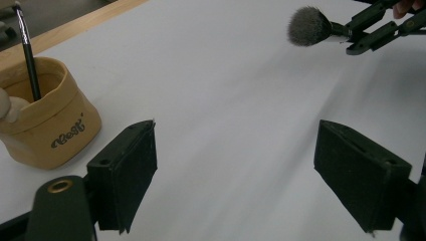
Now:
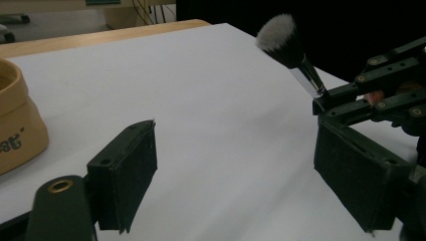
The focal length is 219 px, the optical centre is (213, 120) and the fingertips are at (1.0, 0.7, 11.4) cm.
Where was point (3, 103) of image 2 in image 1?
[64, 96]
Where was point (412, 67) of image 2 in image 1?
out of view
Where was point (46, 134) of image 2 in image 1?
[98, 114]
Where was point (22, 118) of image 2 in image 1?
[79, 106]
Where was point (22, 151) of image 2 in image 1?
[86, 132]
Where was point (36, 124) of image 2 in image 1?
[89, 107]
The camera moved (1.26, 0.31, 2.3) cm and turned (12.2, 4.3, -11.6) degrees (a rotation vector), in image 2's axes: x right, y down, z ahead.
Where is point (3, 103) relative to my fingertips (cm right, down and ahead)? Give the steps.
Same point in image 1: (64, 96)
Lens distortion: small
Without the rotation = (64, 96) rotated by (-12.2, -4.3, 11.6) degrees = (45, 110)
Parallax in x = 45 - 3 = 42 px
Pixels from centre = 45 - 213 = -168 px
Depth = (focal length * move right - pixels from centre * move ahead) / parallax = (219 * 1.26 - (-168) * 2.3) / 42 = (275.94 - (-386.4)) / 42 = 662.34 / 42 = 15.8 cm
Right of the camera ~ -15.3 cm
Down from the camera ~ -1.2 cm
Offset = (right, down, depth) - fingertips = (-15.3, -1.2, 15.8) - (1.0, 0.7, 11.4) = (-16.3, -1.9, 4.4) cm
Between the fingers? no
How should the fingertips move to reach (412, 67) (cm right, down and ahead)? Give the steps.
Same point in image 1: out of view, so can't triangulate
Depth ~ 18.3 cm
Right of the camera ~ 16.8 cm
Down from the camera ~ -4.4 cm
Offset = (right, down, depth) - fingertips = (16.8, -4.4, 18.3) - (1.0, 0.7, 11.4) = (15.8, -5.1, 6.9) cm
Between the fingers? no
